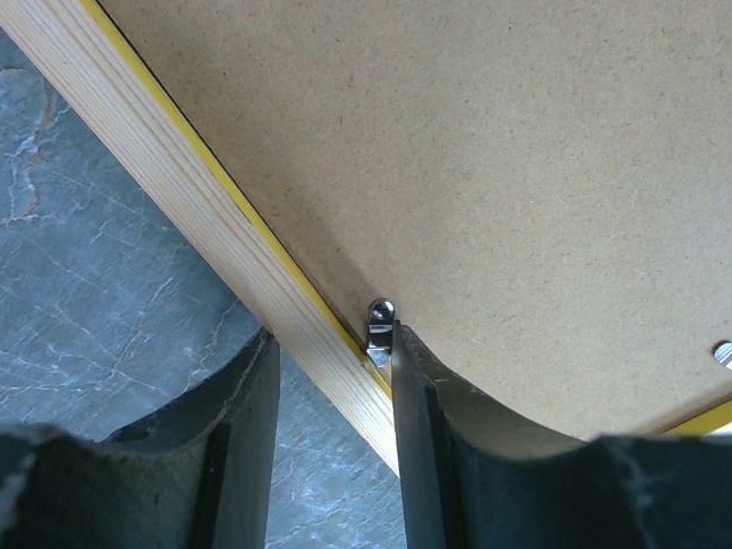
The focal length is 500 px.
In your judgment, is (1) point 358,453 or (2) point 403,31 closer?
(2) point 403,31

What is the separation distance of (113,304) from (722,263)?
18.9cm

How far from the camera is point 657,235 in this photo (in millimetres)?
152

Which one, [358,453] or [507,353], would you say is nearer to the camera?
[507,353]

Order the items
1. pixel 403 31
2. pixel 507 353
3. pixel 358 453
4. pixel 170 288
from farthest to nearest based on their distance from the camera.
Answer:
pixel 358 453 → pixel 507 353 → pixel 170 288 → pixel 403 31

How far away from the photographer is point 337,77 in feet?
0.382

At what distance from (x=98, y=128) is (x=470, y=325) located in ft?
0.380

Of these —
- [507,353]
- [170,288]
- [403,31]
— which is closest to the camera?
[403,31]

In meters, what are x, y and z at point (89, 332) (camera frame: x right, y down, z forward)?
(-0.084, 0.018, 0.146)

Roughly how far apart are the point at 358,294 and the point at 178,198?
57mm

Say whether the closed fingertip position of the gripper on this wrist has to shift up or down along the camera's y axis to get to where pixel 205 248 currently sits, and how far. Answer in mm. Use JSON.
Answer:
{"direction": "up", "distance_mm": 25}

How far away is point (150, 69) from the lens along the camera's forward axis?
4.31 inches

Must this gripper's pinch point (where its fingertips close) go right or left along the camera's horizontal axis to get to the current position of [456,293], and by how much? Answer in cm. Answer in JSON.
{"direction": "right", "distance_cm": 3.6}

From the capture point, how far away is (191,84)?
0.112 metres

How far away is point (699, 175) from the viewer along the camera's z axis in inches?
5.69

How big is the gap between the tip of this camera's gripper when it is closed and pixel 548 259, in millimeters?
67

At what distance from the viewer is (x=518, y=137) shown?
0.427 feet

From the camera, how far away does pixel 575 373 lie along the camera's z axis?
17.4 centimetres

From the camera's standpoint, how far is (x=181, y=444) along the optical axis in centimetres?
6.6

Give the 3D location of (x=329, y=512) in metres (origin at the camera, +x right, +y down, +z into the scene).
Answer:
(-0.015, 0.100, 0.206)

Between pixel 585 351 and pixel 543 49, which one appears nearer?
pixel 543 49

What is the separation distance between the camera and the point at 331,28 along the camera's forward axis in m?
0.111

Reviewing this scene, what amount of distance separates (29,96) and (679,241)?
0.602ft

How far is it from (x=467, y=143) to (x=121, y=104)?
0.271 feet

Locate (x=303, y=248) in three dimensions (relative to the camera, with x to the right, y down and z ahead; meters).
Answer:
(-0.017, -0.007, 0.137)

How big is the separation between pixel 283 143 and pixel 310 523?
16.2 cm

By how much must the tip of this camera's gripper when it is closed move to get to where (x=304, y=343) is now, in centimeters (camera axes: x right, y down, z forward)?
(-0.9, 0.1, -0.7)
